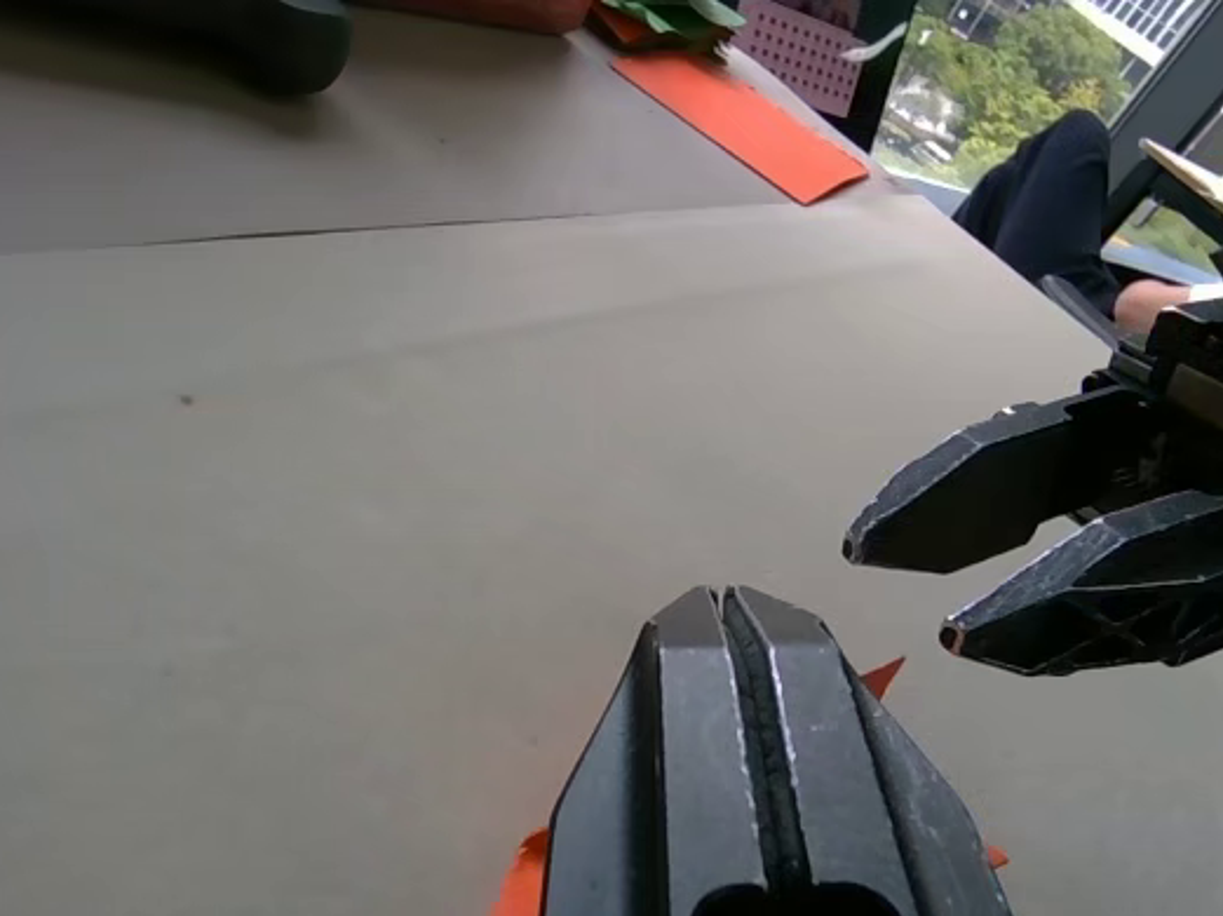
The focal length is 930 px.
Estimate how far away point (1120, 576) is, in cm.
14.3
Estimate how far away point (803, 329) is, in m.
0.41
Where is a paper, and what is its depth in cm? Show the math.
Position in the image: (705, 95)
Edges: (647, 57), (837, 187)
Apparent size = sqrt((837 - 647)^2 + (187 - 57)^2) = 230 px
Physical size: about 14.2 cm
Depth = focal length * physical size / apparent size = 930 * 14.2 / 230 = 57.4 cm
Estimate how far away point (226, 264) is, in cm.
26.4
